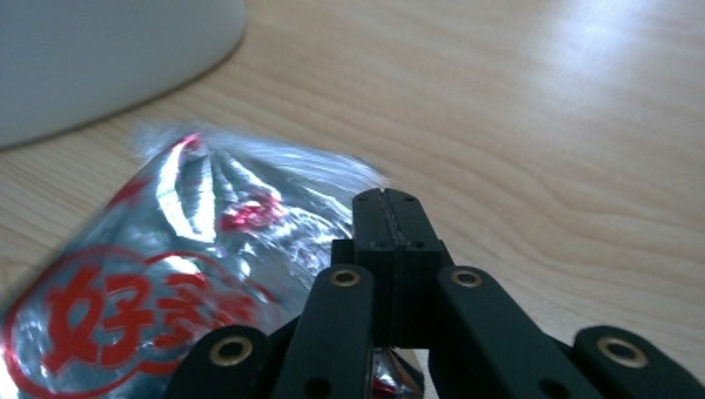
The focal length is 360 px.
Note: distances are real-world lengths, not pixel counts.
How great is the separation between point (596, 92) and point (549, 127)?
3.8 cm

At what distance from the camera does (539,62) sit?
0.189 metres

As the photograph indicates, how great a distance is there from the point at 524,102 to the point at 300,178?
0.115m

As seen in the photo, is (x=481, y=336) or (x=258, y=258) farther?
(x=258, y=258)

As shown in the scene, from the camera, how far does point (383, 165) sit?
0.502 ft

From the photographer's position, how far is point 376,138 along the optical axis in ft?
0.530

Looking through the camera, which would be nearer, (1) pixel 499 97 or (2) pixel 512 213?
(2) pixel 512 213

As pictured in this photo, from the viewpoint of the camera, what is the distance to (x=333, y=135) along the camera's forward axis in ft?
0.536

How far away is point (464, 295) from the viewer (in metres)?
0.067

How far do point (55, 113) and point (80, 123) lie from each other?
0.033ft

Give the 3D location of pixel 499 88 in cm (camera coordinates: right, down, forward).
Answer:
(7.3, -5.5, 17.8)

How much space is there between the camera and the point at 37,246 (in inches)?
5.28

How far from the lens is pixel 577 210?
138 mm

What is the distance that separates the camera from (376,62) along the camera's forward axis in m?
0.193

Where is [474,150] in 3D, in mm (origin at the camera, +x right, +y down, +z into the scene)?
(53, -21, 156)

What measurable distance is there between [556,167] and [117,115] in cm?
20.3
